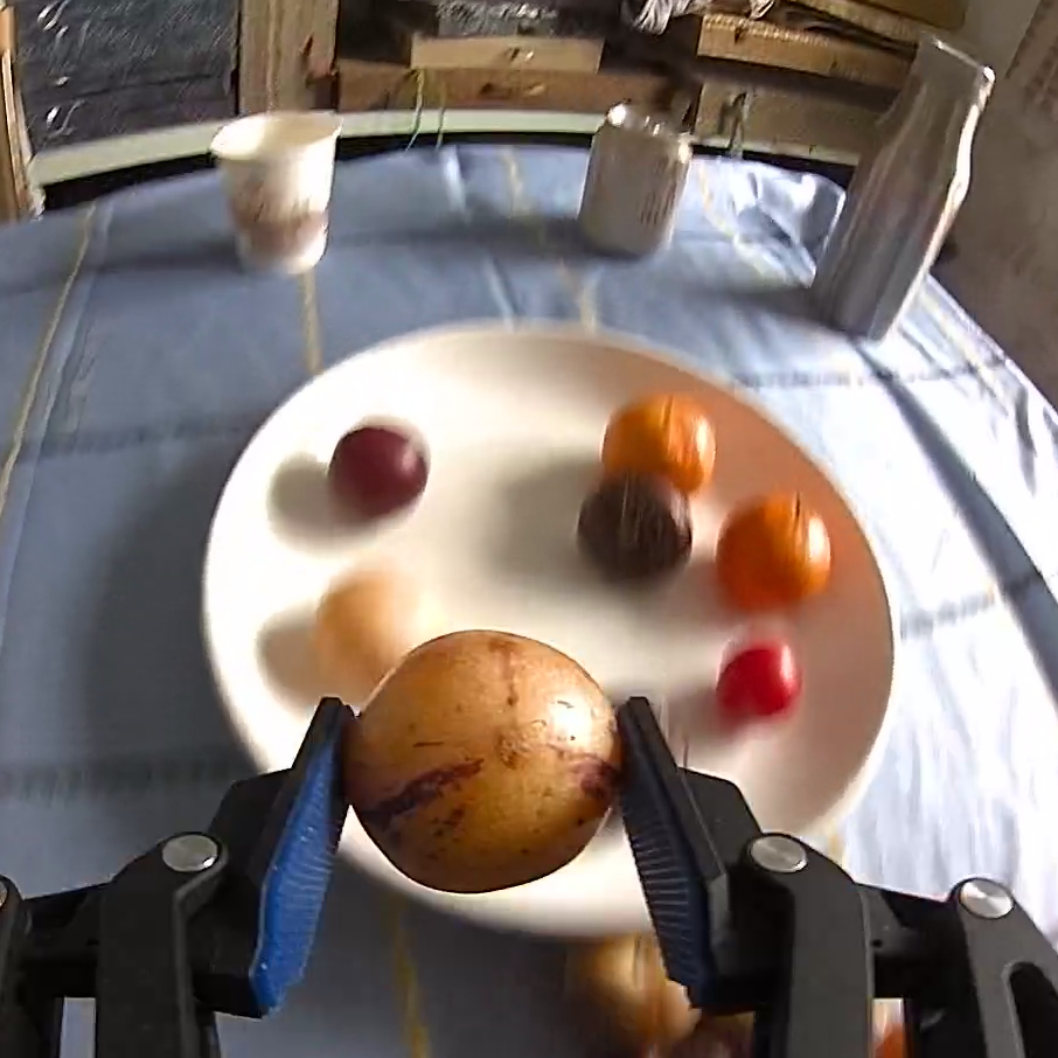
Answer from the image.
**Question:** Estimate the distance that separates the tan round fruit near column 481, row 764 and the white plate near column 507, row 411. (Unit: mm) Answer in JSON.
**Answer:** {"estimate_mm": 240}

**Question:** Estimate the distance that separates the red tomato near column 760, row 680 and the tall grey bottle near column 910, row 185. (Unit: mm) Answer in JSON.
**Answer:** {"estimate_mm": 337}

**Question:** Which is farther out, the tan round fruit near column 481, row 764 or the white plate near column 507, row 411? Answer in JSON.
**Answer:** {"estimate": "white plate"}

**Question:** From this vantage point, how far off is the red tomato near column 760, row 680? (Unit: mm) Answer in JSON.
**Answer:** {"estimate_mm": 224}

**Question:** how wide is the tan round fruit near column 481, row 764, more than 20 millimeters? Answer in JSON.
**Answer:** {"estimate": true}

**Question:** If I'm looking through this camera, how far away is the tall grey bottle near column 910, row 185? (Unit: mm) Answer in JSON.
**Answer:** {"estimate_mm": 344}

